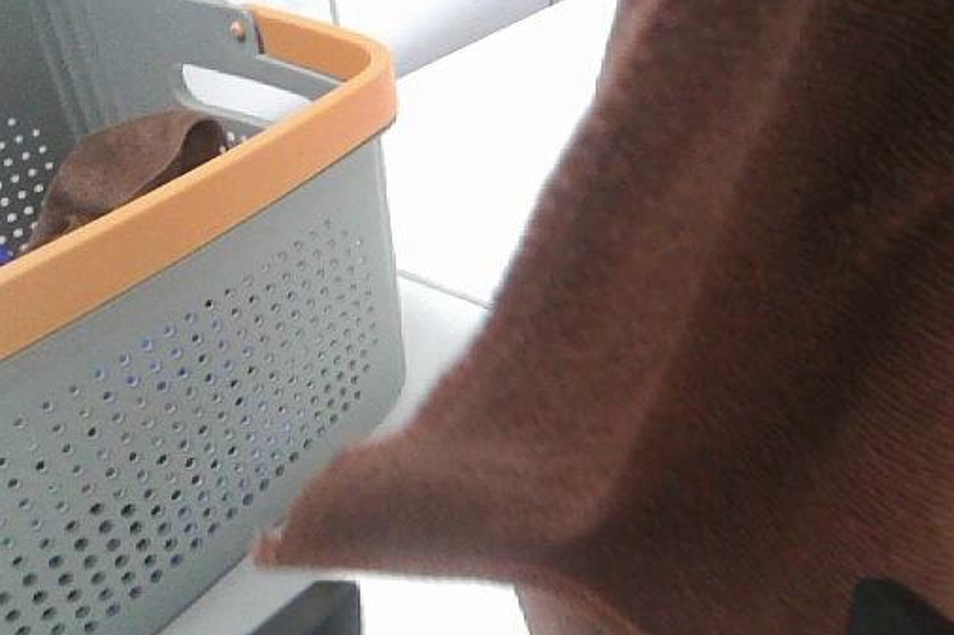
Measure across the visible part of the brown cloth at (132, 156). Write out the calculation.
True size ≈ 10.7 cm
Edges: (43, 202), (209, 117)
Size in the image = √((209 - 43)² + (202 - 117)²) = 186 px
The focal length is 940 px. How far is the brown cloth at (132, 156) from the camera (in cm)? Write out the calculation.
Depth = focal length × true size / size in the image = 940 × 10.7 / 186 = 54.1 cm
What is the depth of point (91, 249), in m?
0.308
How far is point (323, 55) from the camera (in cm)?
45.4
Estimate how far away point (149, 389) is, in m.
0.352
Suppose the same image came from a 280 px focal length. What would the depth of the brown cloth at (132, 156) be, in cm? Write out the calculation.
Depth = focal length × true size / size in the image = 280 × 10.7 / 186 = 16.1 cm
